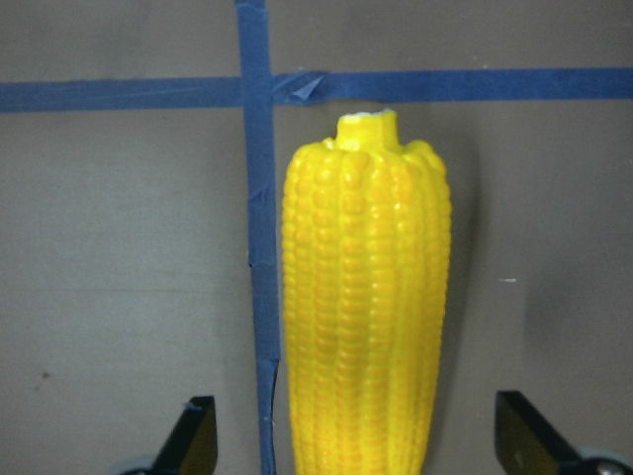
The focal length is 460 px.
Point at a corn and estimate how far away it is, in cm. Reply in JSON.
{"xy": [366, 223], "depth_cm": 12.2}
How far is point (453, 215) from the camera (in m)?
0.165
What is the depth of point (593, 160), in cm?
15.8
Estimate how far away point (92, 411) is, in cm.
19.2
